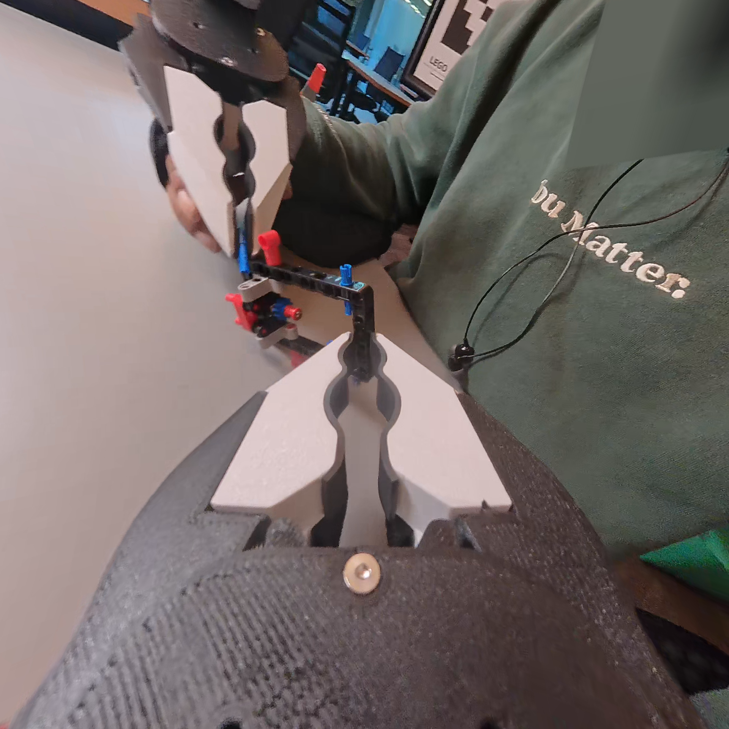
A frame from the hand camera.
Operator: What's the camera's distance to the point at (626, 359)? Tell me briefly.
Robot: Maybe 188 mm.
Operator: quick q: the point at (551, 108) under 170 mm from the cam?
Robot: Nope
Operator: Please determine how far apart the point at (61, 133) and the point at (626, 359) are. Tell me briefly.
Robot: Roughly 461 mm.
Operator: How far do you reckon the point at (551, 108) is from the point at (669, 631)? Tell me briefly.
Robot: Close to 360 mm.
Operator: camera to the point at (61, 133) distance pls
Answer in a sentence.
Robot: Its depth is about 256 mm.
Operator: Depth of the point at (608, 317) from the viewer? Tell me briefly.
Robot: About 195 mm from the camera.
